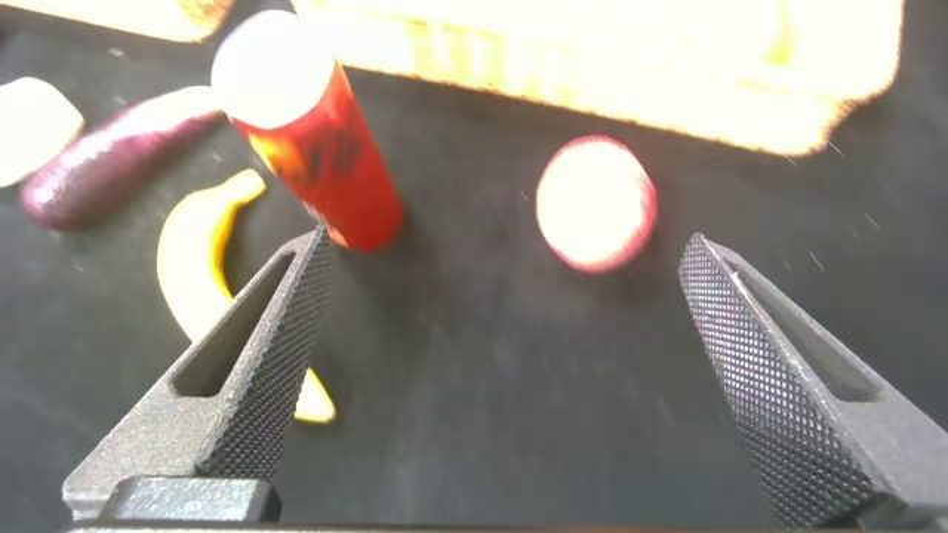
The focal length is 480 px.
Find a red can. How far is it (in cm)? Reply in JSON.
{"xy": [277, 76], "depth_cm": 20.4}
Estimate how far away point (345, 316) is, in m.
0.32
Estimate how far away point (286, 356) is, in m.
0.10
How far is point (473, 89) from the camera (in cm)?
37.4
